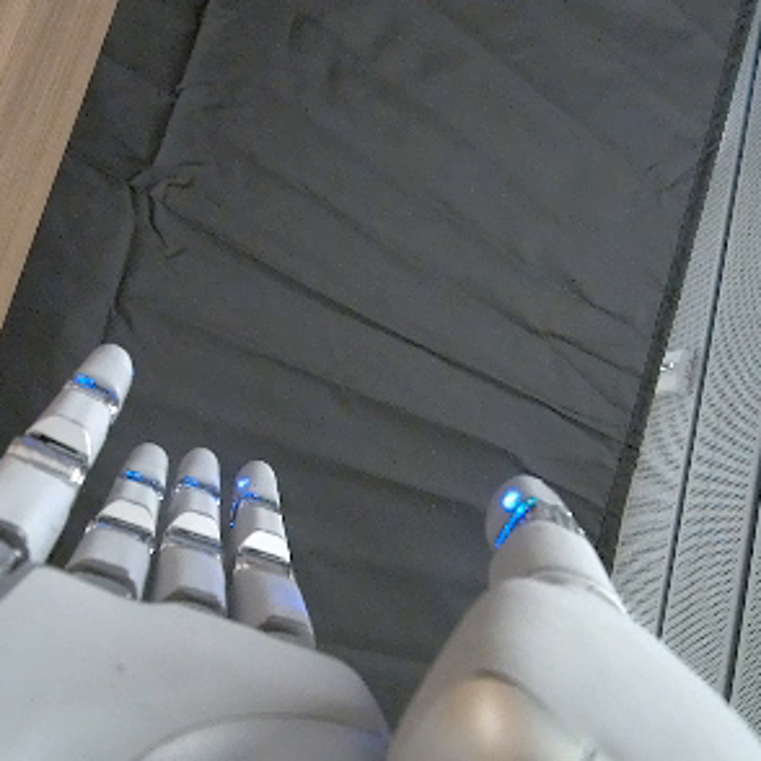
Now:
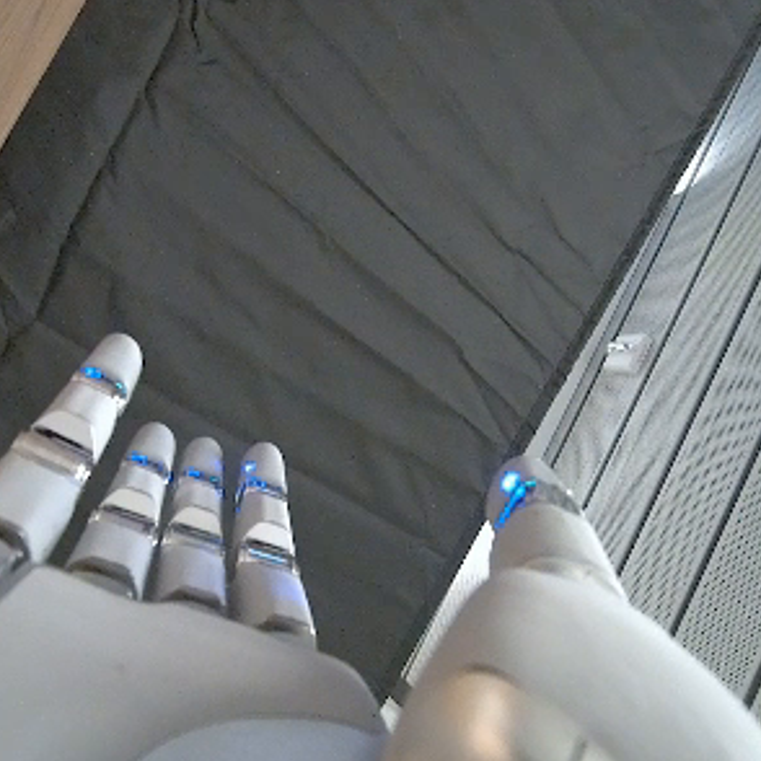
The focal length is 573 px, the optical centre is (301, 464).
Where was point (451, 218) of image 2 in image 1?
[471, 323]
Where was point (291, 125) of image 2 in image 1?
[278, 287]
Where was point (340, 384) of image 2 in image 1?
[393, 539]
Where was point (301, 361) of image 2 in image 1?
[345, 528]
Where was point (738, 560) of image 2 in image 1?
out of view
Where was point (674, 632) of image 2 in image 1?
out of view
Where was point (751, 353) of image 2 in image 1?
out of view
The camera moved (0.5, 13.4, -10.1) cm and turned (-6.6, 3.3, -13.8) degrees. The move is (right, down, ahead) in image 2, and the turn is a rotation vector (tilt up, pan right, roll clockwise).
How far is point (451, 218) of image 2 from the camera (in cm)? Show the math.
Same point in image 1: (471, 323)
Lens distortion: small, but non-square pixels can throw off triangulation
Depth by eye ~ 87.3 cm
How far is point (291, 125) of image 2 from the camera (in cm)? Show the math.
Same point in image 1: (278, 287)
Lens distortion: small, but non-square pixels can throw off triangulation
Depth by eye ~ 74.8 cm
